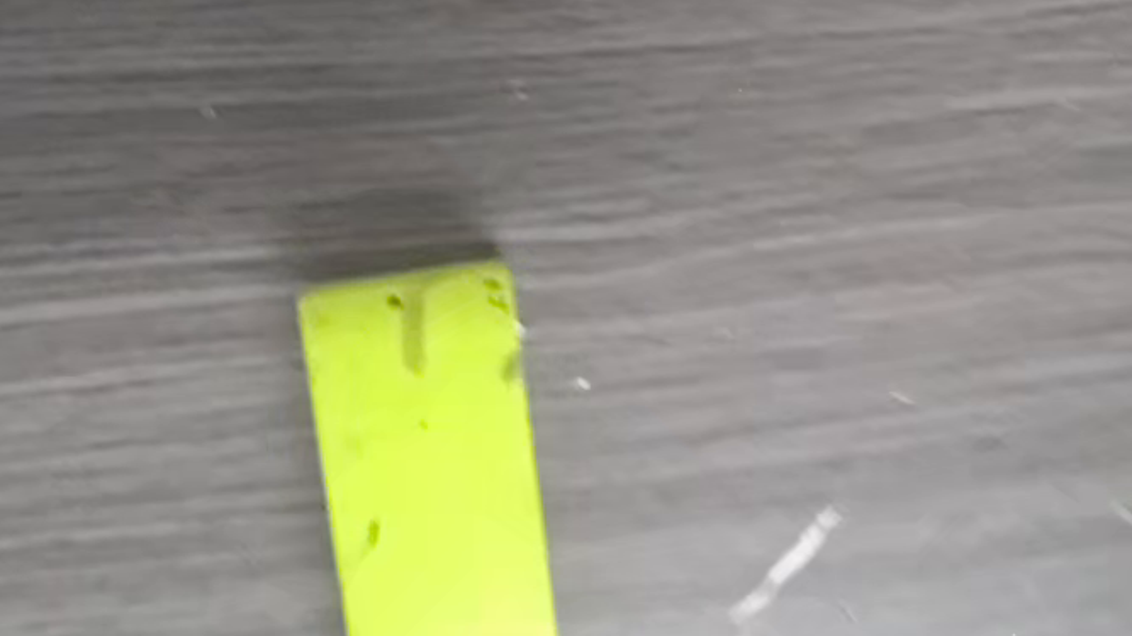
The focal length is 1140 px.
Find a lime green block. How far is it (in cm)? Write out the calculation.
Position in the image: (418, 341)
Opposite edges: (330, 514), (539, 485)
Size in pixels = √((539 - 330)² + (514 - 485)²) = 211 px
Physical size ≈ 2.9 cm
Distance = focal length · physical size / size in pixels = 1140 · 2.9 / 211 = 15.7 cm
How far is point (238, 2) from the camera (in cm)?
16.5
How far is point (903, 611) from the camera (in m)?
0.18
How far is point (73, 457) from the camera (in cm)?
16.7
